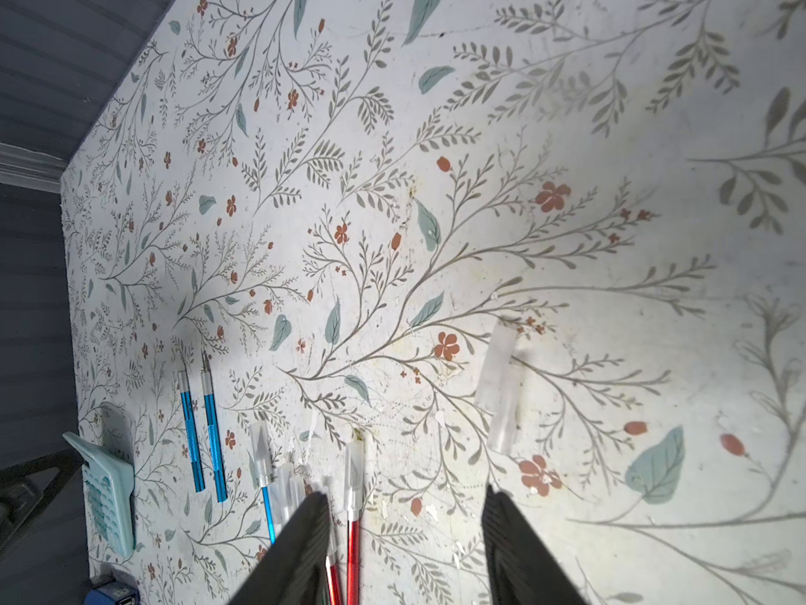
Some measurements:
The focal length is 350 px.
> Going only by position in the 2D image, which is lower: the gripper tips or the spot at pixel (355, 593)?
the spot at pixel (355, 593)
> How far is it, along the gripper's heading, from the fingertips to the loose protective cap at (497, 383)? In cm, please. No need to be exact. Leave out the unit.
8
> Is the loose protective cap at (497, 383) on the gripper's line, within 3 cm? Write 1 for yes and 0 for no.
0
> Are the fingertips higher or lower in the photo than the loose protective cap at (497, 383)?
lower
